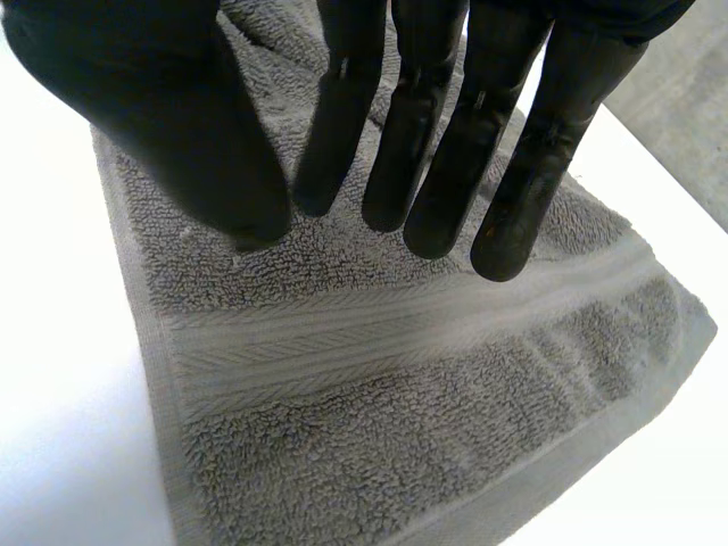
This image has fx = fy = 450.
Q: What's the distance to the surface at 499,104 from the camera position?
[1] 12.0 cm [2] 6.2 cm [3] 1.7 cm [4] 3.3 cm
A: [1]
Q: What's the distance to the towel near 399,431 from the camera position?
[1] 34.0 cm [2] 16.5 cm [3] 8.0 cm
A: [2]
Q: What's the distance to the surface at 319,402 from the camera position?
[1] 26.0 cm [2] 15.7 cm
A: [2]
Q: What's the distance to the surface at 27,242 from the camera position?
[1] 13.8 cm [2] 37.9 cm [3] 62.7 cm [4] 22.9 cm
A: [1]
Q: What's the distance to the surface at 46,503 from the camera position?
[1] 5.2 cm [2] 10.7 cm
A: [2]
